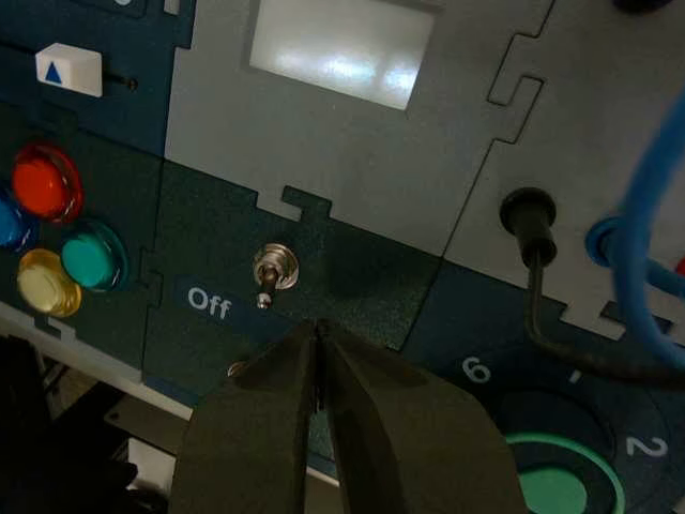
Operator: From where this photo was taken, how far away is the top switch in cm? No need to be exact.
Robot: 15
